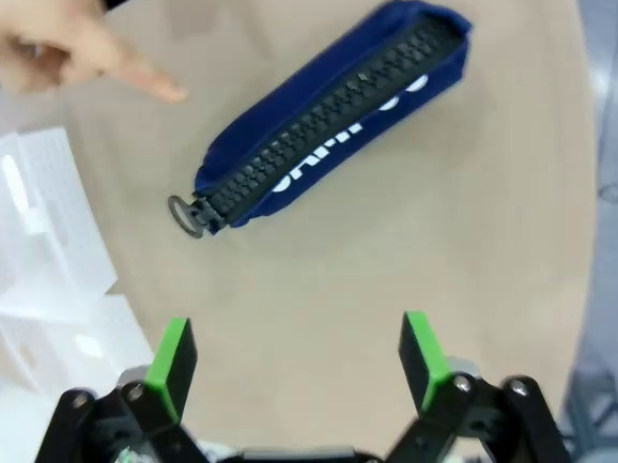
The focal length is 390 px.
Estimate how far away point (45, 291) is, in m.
0.502
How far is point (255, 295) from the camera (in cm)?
38.5
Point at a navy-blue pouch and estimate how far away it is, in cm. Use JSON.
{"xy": [404, 53], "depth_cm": 18.5}
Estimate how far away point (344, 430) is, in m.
0.435
